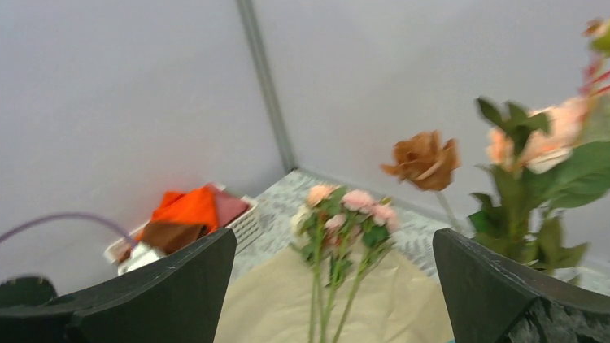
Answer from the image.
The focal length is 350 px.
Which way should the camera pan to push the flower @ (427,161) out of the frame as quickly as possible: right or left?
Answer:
Left
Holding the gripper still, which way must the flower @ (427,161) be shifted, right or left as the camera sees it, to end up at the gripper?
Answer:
Left
